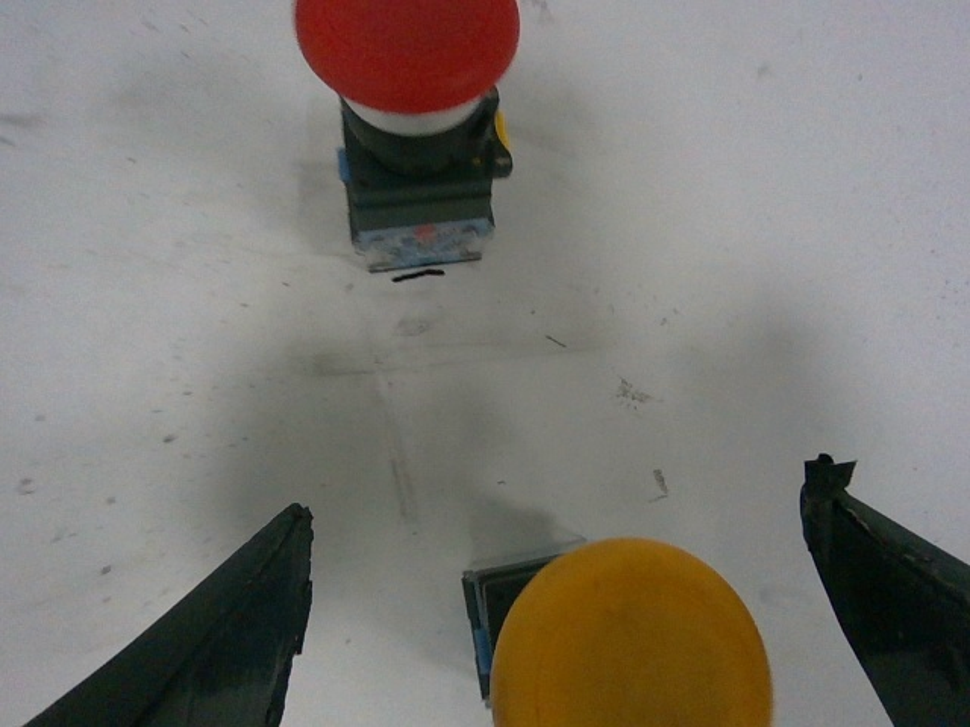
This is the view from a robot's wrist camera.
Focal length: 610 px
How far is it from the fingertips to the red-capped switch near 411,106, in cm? Looks like 7.0 centimeters.
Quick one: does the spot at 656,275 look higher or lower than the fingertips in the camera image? In the camera image, the spot at 656,275 appears higher than the fingertips.
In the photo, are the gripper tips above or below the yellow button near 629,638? In the photo, the gripper tips are above the yellow button near 629,638.
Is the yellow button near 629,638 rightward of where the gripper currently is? Yes.
